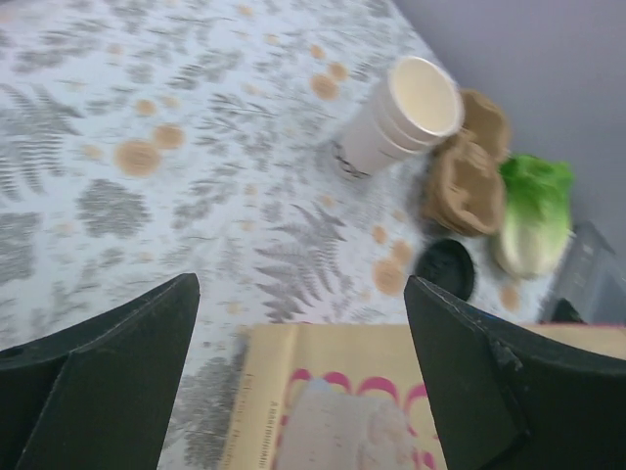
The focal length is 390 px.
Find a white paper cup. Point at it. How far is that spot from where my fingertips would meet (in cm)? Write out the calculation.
Where the fingertips would meet: at (301, 285), depth ~ 14.9 cm
White paper cup: at (421, 97), depth ~ 38.1 cm
Ahead = object depth - fingertip depth = 38.1 - 14.9 = 23.2 cm
Right of the fingertips ~ 11.7 cm
Down from the fingertips ~ -15.8 cm
Straight-line distance = sqrt(ahead**2 + right**2 + down**2) = sqrt(23.2**2 + 11.7**2 + (-15.8)**2) = 30.4 cm
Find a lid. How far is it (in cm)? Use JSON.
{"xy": [444, 264], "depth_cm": 50.7}
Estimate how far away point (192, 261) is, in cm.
37.8
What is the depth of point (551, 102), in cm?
61.5
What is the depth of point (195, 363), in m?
0.355
